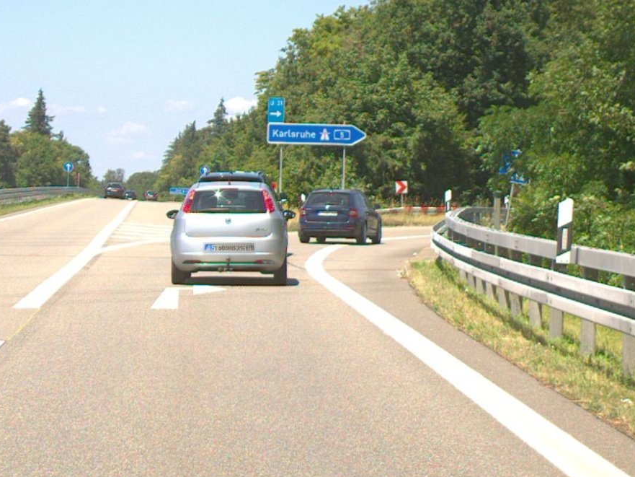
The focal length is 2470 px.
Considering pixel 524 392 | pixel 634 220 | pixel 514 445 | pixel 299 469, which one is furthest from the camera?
pixel 634 220

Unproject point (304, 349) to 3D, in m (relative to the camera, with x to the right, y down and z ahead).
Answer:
(-0.11, 0.97, 21.75)

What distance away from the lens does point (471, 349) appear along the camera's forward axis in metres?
21.9

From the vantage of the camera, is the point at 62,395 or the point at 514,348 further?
the point at 514,348

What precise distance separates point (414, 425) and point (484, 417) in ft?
2.27

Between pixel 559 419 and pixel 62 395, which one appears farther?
pixel 62 395

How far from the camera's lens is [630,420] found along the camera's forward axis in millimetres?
15463

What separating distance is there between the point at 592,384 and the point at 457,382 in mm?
1181

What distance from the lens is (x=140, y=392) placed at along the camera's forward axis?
683 inches

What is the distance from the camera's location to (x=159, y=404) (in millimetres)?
16478

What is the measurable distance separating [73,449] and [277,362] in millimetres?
6538

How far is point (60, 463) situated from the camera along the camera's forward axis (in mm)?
13033

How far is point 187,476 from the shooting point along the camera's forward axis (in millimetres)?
12538

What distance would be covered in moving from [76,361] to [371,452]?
22.0 ft

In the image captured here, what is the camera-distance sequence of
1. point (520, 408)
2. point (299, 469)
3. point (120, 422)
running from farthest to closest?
point (520, 408)
point (120, 422)
point (299, 469)

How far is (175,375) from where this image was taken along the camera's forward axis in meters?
18.9

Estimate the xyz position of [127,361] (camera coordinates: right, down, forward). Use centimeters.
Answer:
(-156, 100, 2018)

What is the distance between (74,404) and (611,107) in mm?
20516

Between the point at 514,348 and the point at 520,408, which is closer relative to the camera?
the point at 520,408

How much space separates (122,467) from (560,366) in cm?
743

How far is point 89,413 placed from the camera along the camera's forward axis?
52.1ft

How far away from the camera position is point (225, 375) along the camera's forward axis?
1889 cm

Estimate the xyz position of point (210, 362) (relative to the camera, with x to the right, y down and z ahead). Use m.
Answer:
(-0.87, 1.01, 20.29)
